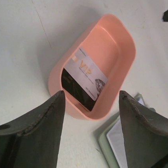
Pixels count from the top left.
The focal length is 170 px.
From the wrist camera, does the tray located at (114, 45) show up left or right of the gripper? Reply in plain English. Compared with the jaws, the tray located at (114, 45) is off to the right.
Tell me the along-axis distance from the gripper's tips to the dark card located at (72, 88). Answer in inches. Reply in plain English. The axial distance from the jaws to the dark card located at (72, 88) is 2.7 inches.
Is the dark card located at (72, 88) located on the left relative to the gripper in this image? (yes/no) yes
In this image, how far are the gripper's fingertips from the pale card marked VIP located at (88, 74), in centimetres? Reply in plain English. The gap from the gripper tips to the pale card marked VIP located at (88, 74) is around 14.1 centimetres.
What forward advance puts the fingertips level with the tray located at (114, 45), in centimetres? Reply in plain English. Moving straight along its axis, the tool tip reaches the level of the tray located at (114, 45) after 18.7 centimetres.
